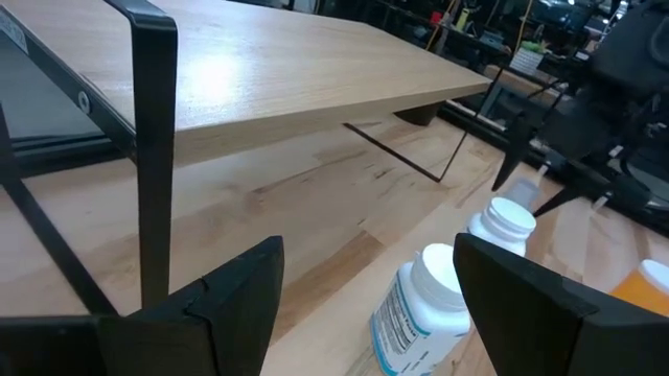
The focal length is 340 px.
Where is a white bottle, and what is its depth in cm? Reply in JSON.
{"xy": [505, 225], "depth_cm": 26.8}
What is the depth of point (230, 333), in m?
0.07
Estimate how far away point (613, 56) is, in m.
0.28
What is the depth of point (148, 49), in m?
0.08
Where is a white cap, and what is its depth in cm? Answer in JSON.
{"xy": [433, 271], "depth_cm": 18.8}
